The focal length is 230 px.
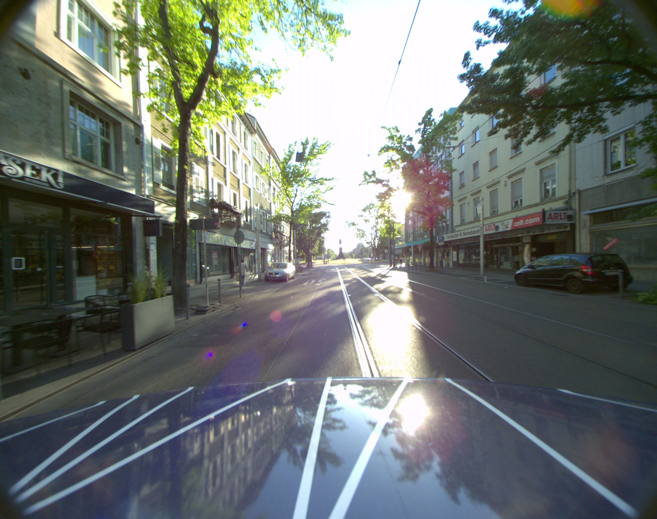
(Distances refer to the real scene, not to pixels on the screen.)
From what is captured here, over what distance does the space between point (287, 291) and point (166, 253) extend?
25.3 feet

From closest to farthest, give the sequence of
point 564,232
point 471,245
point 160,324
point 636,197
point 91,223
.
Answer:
point 160,324
point 91,223
point 636,197
point 564,232
point 471,245

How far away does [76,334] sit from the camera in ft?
12.7

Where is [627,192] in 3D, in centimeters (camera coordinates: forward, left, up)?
(1119, -1446, 338)

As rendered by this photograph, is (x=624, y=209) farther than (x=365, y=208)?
No

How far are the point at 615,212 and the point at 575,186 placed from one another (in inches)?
94.3

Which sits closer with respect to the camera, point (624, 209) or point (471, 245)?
point (624, 209)

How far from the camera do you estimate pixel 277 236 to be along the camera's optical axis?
32376mm

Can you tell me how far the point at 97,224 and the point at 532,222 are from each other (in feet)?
76.2

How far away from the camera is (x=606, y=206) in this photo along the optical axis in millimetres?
12148

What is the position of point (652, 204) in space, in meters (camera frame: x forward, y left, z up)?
(10.22, -14.30, 2.55)

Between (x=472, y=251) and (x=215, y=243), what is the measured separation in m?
24.2

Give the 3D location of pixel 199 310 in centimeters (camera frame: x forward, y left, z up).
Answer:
(813, 458, -169)

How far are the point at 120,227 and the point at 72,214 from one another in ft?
4.70

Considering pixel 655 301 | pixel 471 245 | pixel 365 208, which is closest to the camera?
pixel 655 301

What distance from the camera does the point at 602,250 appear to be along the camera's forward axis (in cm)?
1234

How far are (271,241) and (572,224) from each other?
28606 millimetres

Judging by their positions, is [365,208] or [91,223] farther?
[365,208]

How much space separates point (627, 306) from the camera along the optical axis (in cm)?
740

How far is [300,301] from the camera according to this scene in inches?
369

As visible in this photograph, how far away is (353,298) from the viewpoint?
32.5ft

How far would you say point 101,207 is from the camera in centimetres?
737

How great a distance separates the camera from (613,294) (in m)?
9.16
